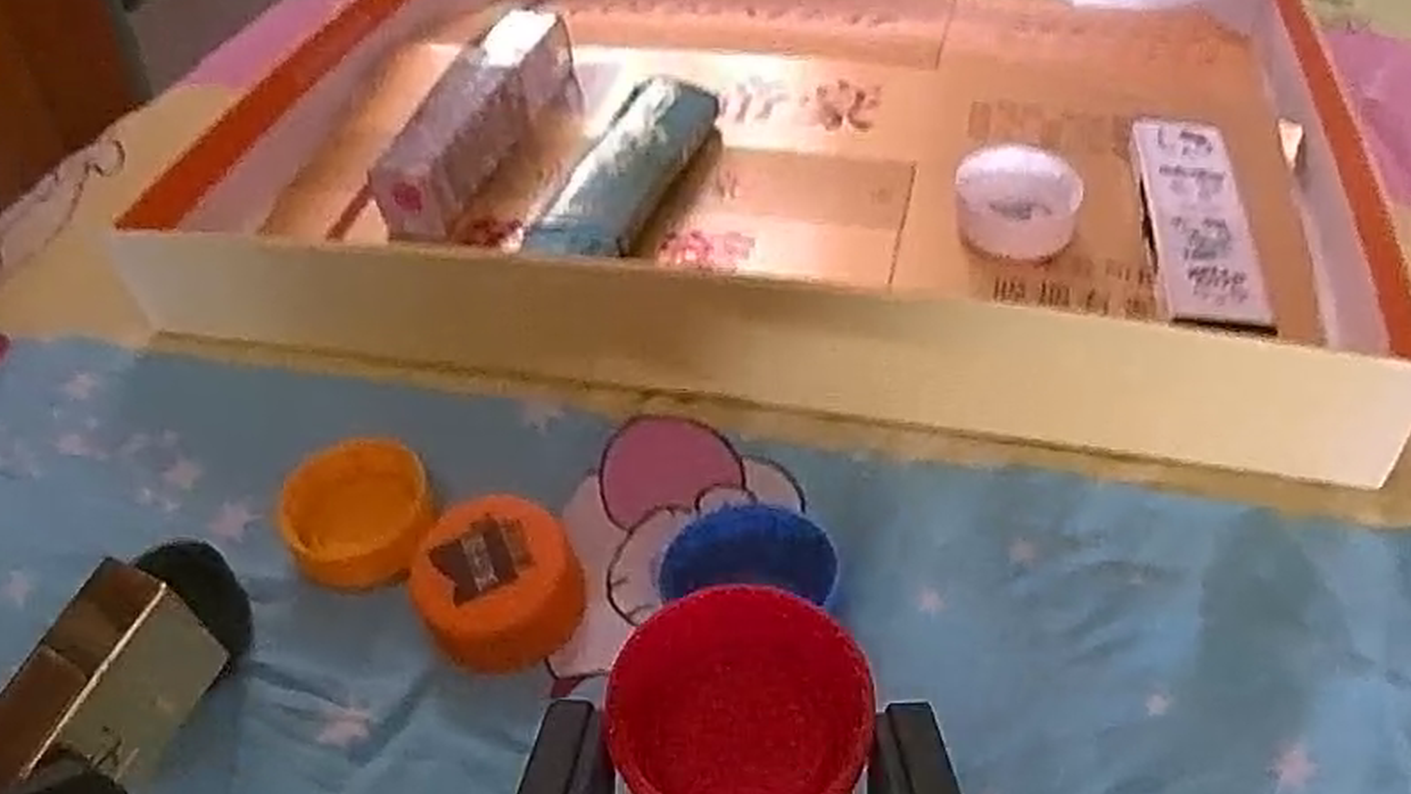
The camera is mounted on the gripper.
The white cap seen at 1021,202 is roughly one inch across.
Comparing how far the teal tube and the red bottle cap seen at 739,714 are from the camera, the nearer is the red bottle cap.
The 3D distance between the pink-white carton seen at 477,131 and the white flat box seen at 1203,220 comes to seven inches.
From the teal tube seen at 623,166 to the red bottle cap seen at 739,714 it is seven inches.
